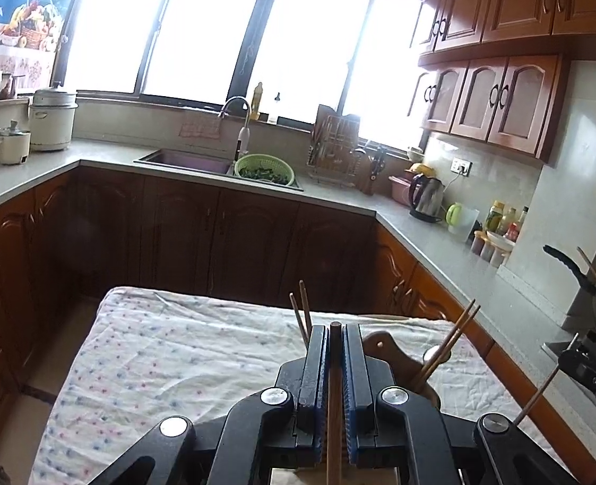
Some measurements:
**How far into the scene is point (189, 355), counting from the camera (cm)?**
48 centimetres

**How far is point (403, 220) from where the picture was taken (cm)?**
146 centimetres

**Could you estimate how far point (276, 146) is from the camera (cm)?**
185 centimetres

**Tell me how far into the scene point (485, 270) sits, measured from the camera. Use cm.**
107 centimetres

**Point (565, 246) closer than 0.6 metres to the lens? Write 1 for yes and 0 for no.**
0

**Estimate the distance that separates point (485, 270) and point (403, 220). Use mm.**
486 millimetres

